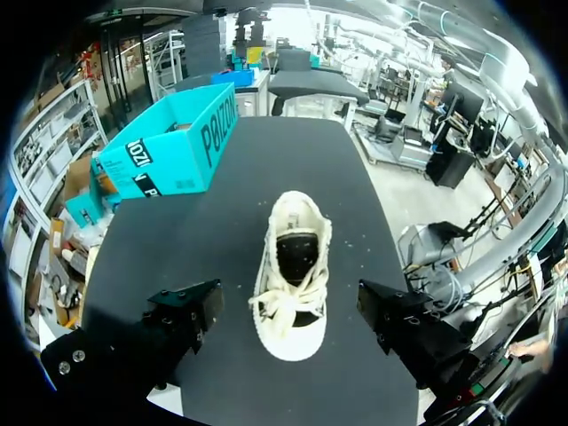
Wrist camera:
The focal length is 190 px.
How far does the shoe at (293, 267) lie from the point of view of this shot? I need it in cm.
The shoe at (293, 267) sits about 23.5 centimetres away.
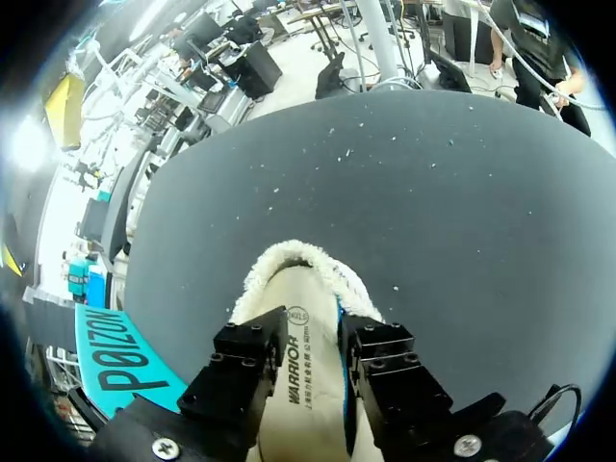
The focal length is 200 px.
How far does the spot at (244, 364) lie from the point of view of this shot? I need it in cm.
The spot at (244, 364) sits about 6.3 centimetres away.
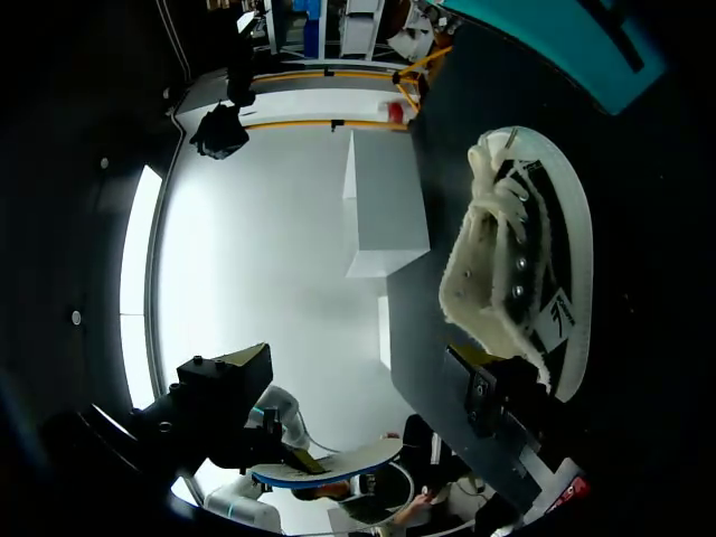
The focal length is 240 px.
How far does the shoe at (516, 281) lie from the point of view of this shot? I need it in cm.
The shoe at (516, 281) sits about 12.0 centimetres away.
